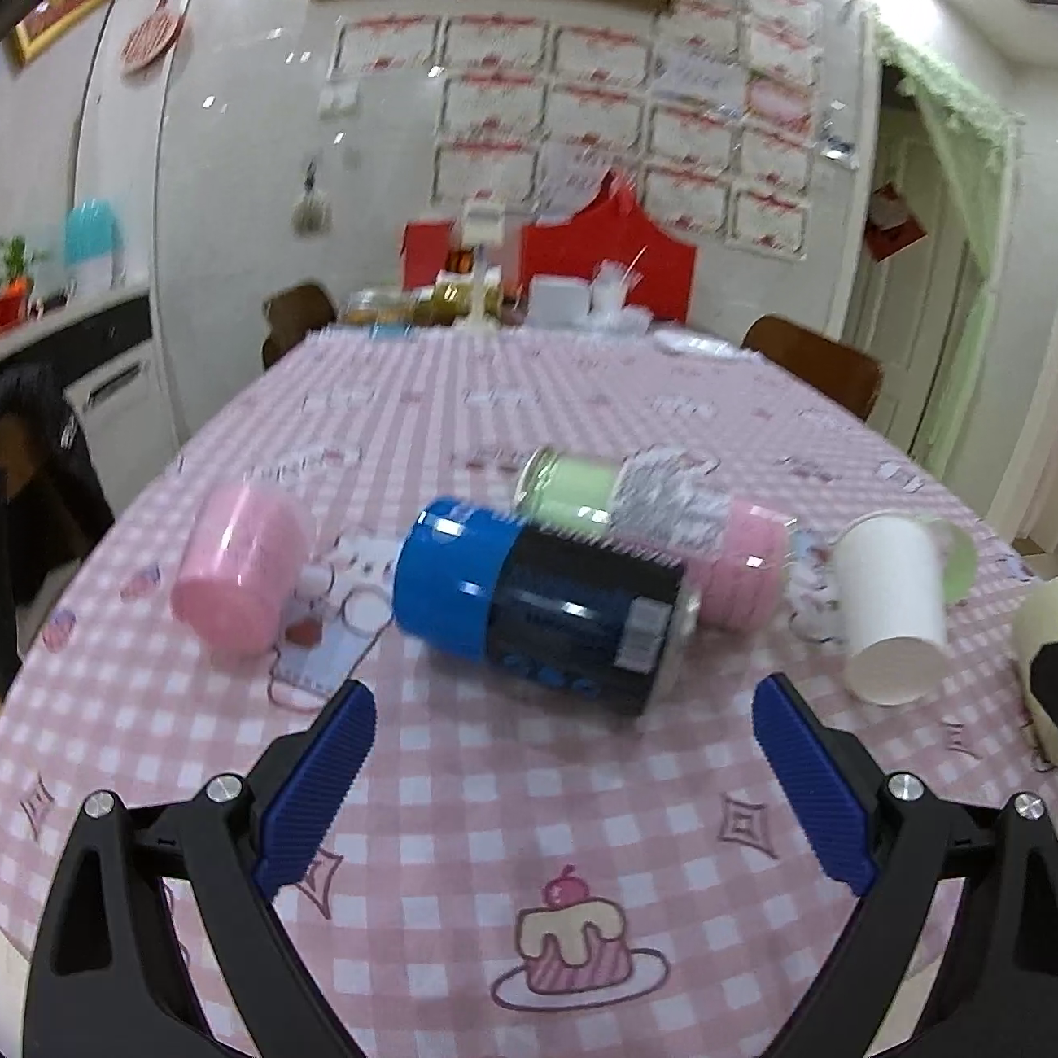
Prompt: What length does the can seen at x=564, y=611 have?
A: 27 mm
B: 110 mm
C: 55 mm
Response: B

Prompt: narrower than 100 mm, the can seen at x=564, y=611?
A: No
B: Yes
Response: B

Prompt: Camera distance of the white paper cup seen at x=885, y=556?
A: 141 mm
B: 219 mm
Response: B

